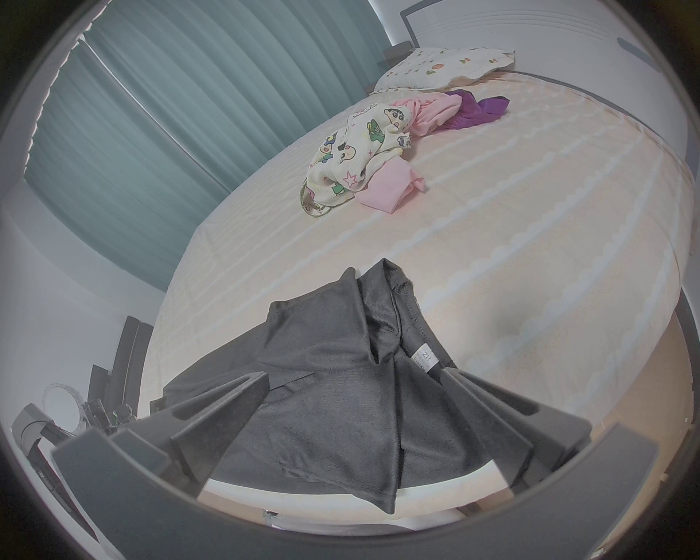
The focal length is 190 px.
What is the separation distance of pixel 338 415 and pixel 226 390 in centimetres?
11.9

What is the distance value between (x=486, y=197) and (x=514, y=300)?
0.14m

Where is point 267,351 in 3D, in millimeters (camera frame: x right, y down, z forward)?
(-108, 93, 226)

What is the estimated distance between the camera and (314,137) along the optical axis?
76.6 centimetres

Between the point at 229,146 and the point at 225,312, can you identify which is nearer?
the point at 225,312

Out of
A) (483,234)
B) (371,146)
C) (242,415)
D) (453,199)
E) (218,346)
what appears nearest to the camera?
(242,415)

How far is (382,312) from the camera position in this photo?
183mm

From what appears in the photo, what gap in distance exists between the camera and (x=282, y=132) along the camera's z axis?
1.12 metres

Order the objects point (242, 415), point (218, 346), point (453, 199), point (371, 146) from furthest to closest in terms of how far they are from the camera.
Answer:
1. point (218, 346)
2. point (371, 146)
3. point (453, 199)
4. point (242, 415)

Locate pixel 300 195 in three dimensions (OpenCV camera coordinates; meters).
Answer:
(-0.088, -0.153, 0.320)

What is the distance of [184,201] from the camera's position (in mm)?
1220

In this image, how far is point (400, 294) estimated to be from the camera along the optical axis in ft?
0.62

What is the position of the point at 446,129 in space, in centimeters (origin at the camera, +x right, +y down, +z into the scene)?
(21.4, -33.4, 32.1)

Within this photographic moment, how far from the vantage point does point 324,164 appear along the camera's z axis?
0.28 meters

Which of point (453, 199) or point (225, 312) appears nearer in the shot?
point (453, 199)

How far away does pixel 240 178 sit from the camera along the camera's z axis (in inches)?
49.66

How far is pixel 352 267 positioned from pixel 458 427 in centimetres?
20.3

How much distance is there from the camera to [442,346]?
0.498ft

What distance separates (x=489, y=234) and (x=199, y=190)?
1866mm

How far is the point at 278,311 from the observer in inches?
9.51

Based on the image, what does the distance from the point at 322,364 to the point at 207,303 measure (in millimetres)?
406

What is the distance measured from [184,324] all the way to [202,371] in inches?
10.82

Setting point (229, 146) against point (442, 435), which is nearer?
point (442, 435)
